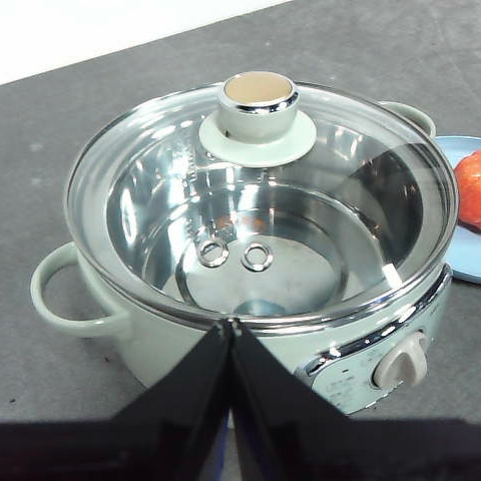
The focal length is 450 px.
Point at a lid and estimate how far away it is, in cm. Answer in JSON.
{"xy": [204, 207], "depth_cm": 35.0}
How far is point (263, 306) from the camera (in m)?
0.315
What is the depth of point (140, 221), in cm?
32.2
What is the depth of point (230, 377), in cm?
11.2
